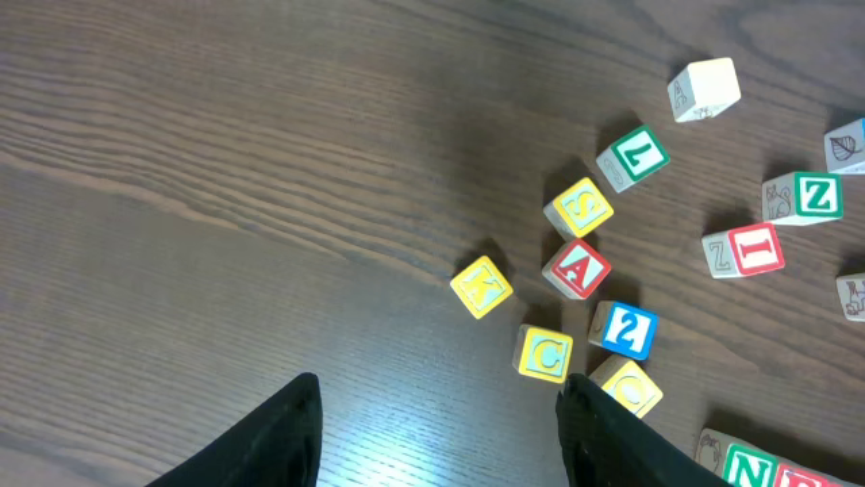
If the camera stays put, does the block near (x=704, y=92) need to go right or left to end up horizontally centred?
Left.
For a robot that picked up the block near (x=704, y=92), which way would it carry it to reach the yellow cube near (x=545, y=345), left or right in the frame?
Left.
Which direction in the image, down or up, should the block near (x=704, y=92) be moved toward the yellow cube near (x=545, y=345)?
Down.
